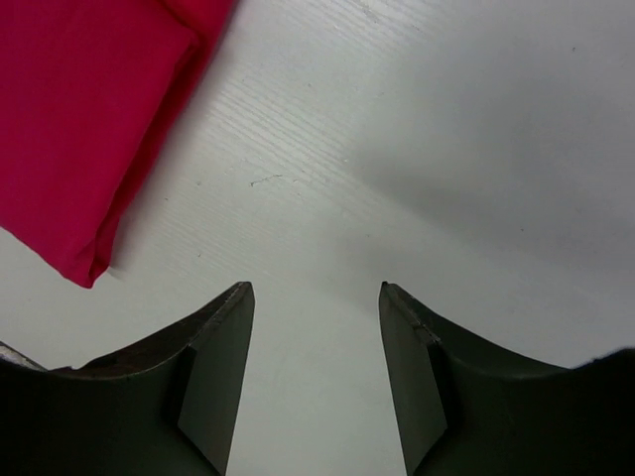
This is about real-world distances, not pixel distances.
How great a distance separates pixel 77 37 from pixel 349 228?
0.18 metres

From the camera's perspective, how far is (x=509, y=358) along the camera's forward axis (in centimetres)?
7.5

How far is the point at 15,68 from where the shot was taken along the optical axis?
22.4cm

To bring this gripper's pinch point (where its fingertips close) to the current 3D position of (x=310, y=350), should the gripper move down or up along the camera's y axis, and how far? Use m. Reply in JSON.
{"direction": "down", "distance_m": 0.060}

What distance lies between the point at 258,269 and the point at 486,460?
21.0cm

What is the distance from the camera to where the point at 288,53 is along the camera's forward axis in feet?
0.65

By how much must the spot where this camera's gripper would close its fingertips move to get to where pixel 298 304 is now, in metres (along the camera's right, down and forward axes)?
(-0.011, 0.025, 0.114)

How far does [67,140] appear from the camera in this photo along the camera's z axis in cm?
23.1

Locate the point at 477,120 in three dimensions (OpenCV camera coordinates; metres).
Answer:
(0.080, -0.057, 0.190)

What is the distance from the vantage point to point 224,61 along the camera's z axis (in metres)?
0.21

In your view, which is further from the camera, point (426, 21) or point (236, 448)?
point (236, 448)

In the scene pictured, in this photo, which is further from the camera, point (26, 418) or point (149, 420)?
point (149, 420)

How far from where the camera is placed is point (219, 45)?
20.5 cm

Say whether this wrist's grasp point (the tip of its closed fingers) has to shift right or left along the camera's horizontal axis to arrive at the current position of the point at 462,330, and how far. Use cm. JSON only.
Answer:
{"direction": "right", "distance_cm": 3.6}

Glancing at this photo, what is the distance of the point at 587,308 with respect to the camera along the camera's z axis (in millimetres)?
214

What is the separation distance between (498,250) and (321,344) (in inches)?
5.16

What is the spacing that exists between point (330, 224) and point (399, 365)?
129 millimetres

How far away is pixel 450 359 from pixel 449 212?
0.492ft

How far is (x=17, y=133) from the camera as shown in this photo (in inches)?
9.42

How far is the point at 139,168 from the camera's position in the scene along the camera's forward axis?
234 millimetres

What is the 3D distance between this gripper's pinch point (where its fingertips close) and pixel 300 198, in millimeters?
93

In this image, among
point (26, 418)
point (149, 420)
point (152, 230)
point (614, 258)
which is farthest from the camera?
point (152, 230)

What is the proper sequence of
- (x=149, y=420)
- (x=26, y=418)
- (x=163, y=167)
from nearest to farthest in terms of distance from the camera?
(x=26, y=418)
(x=149, y=420)
(x=163, y=167)

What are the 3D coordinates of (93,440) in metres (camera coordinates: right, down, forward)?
(-0.030, 0.028, 0.053)

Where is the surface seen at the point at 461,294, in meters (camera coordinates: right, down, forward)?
(0.087, 0.034, 0.229)

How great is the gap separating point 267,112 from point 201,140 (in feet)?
0.15

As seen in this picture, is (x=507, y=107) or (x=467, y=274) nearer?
(x=507, y=107)
